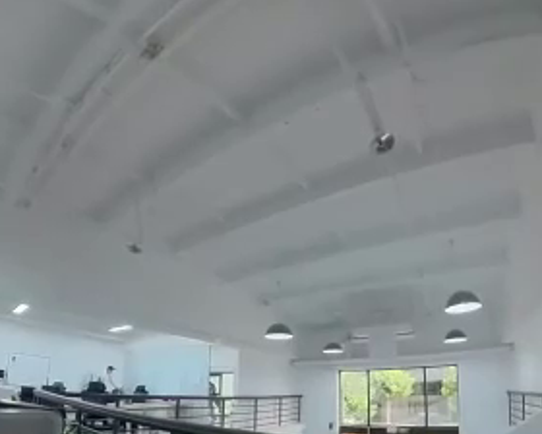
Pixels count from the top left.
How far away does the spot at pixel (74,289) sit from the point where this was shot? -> 4083 mm
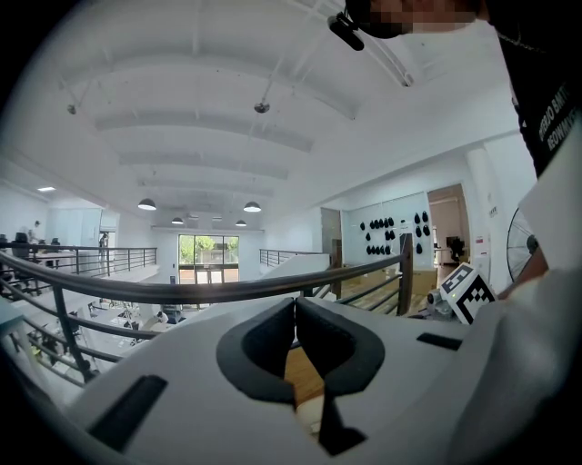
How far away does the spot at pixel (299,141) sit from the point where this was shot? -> 3082 mm
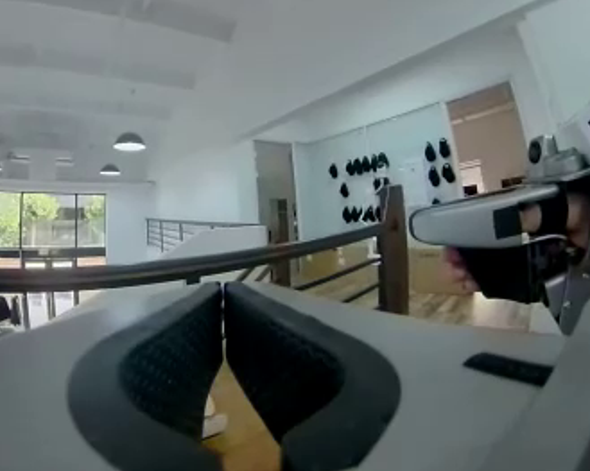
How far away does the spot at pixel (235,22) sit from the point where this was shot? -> 2843 mm
